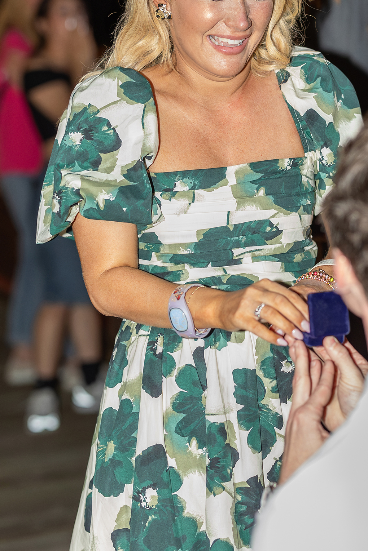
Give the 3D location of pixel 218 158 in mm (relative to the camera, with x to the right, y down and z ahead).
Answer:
(64, -217, 2052)

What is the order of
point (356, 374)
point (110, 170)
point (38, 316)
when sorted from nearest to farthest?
point (356, 374)
point (110, 170)
point (38, 316)

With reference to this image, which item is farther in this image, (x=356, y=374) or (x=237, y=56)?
(x=237, y=56)

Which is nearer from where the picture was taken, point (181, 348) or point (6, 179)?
point (181, 348)

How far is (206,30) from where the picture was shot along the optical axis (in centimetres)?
200

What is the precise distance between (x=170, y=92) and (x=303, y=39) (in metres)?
0.41

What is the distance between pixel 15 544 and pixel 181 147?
7.98 feet

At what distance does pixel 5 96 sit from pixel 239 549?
397 centimetres

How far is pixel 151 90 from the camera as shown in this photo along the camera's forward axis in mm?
2033

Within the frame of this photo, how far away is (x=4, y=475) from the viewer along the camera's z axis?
4762mm

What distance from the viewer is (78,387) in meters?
5.52

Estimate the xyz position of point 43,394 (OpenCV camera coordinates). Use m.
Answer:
(-0.65, 0.55, 5.29)

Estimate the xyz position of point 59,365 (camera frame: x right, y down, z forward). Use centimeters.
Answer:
(-60, 43, 546)

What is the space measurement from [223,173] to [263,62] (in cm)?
30

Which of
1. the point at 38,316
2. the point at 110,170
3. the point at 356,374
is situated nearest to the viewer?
the point at 356,374

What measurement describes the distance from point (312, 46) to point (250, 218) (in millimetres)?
1100

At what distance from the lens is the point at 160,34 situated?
2.13 metres

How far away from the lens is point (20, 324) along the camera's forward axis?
5.95 m

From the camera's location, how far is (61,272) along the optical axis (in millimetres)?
5172

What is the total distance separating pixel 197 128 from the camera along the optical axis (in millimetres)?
2075

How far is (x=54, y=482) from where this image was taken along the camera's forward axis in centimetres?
464

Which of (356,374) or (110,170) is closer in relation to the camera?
(356,374)

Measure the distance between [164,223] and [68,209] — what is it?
0.17 metres
